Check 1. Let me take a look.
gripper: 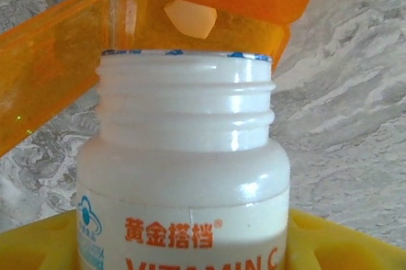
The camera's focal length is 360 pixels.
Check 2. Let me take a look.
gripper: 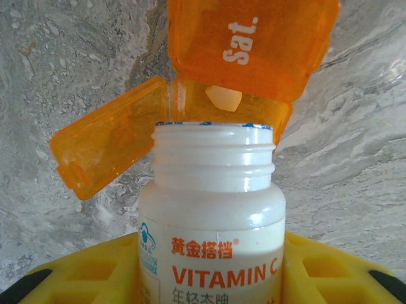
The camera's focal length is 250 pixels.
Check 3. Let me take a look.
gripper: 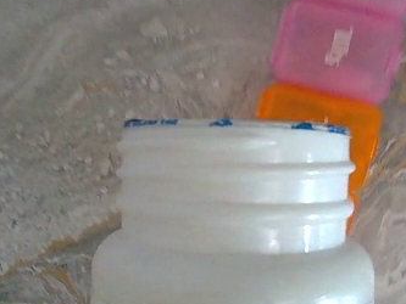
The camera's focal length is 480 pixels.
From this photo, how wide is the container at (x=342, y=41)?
About 27 millimeters.
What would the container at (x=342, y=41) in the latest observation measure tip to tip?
About 40 millimeters.
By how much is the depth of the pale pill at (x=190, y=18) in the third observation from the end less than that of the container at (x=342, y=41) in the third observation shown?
79 millimeters.
